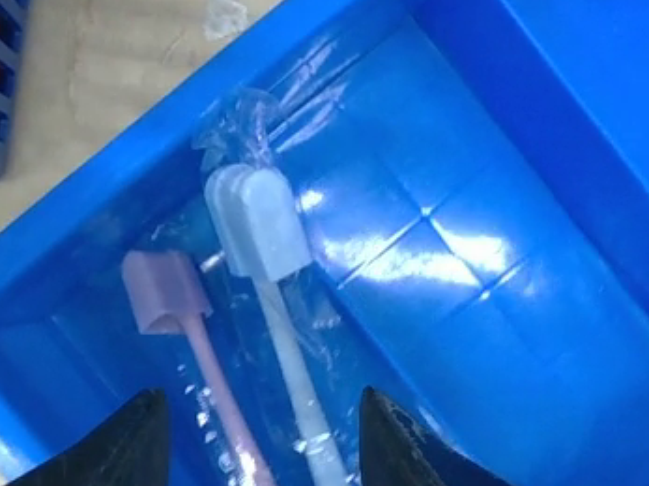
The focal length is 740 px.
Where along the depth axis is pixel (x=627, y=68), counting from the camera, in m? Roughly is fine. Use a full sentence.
From the lens, pixel (x=627, y=68) is about 0.26 m away.
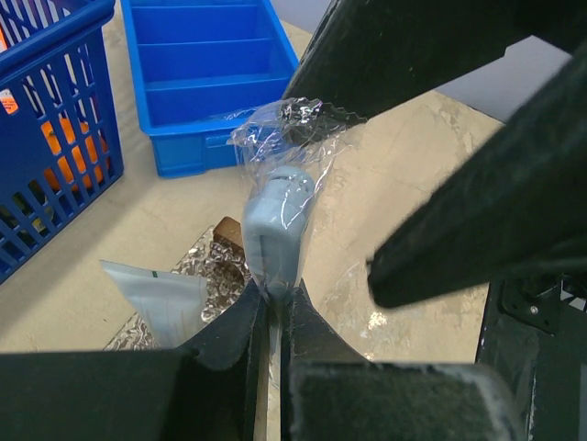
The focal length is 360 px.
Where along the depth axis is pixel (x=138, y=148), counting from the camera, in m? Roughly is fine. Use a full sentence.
From the lens, pixel (x=138, y=148) is about 0.45 m away.
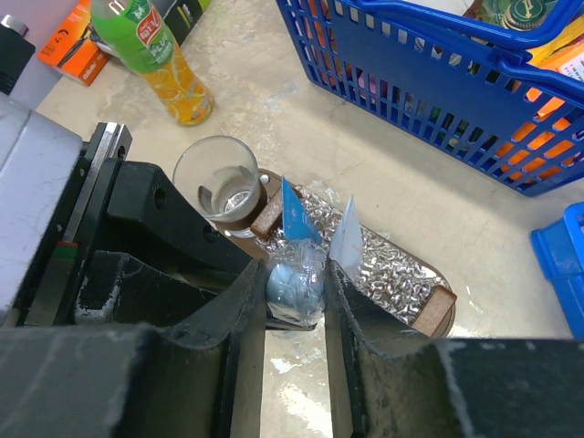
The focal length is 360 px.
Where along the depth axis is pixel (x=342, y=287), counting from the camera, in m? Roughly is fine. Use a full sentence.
From the lens, pixel (x=342, y=287) is about 0.11 m away.
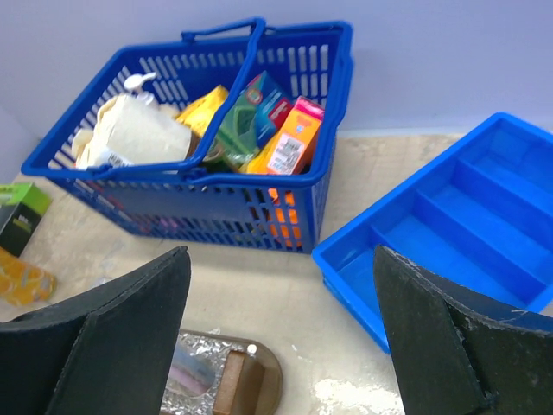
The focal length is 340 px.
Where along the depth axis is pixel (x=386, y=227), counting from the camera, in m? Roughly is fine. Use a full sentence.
From the lens, pixel (x=386, y=227) is about 0.47 m away.
